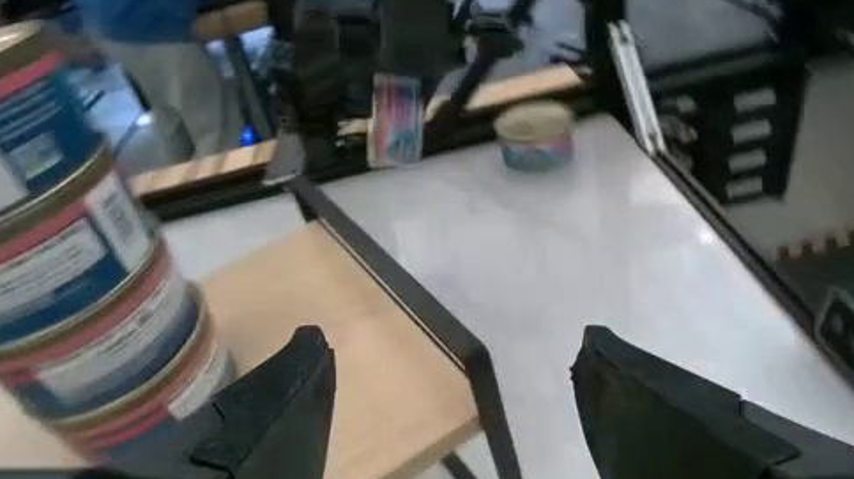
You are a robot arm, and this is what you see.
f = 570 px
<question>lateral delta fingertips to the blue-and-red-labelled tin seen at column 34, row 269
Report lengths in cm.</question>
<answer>left by 13.1</answer>
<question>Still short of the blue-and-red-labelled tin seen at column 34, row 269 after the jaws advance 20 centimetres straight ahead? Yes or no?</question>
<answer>No.</answer>
